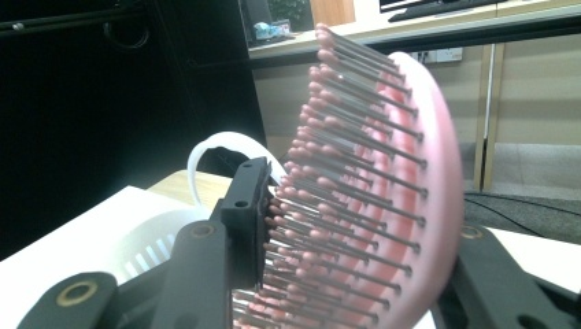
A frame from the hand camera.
Quick one: depth of the spot at pixel (30, 40)? [cm] A rough figure will do.

about 102 cm

Next, the distance between the spot at pixel (462, 139) and the spot at pixel (430, 278). [cm] A rough figure will do.

about 136 cm

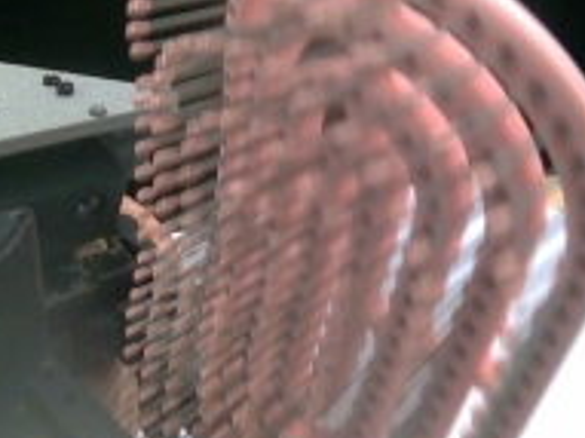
Quick one: depth of the spot at pixel (50, 225)? [cm] A rough figure will do.

about 18 cm

Next, the distance between the spot at pixel (286, 344) and the spot at pixel (50, 225). [cm] A rough figure will do.

about 10 cm

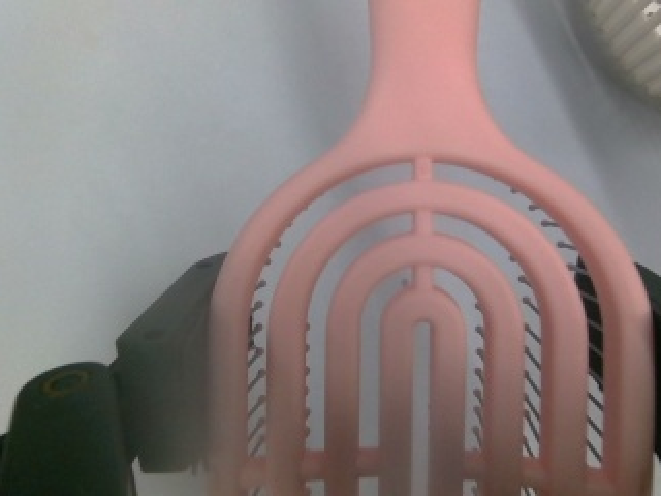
Quick one: depth of the spot at pixel (329, 172)? [cm] A rough figure will do.

about 7 cm

Next, the distance between the spot at pixel (118, 234) and the spot at pixel (42, 362). [cm] A rough figure will do.

about 7 cm

